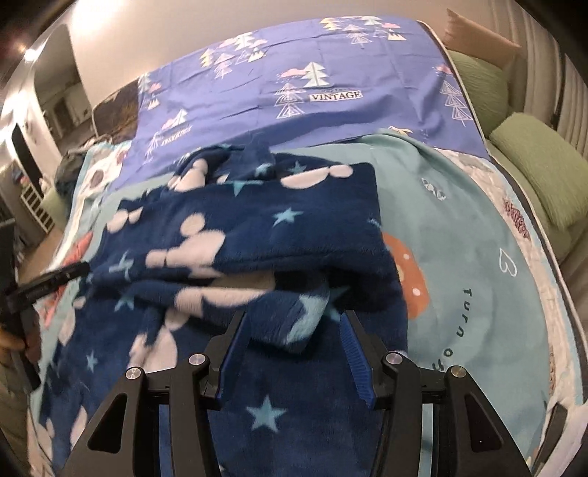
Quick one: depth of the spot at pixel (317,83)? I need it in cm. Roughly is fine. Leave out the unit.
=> 59
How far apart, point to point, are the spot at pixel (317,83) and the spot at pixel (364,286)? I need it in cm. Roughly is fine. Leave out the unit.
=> 74
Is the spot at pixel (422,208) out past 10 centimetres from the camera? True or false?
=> true
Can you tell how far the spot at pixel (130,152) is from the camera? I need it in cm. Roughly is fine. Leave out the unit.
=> 79
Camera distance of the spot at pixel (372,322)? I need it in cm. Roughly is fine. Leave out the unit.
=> 15
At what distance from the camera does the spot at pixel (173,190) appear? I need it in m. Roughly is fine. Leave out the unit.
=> 0.29
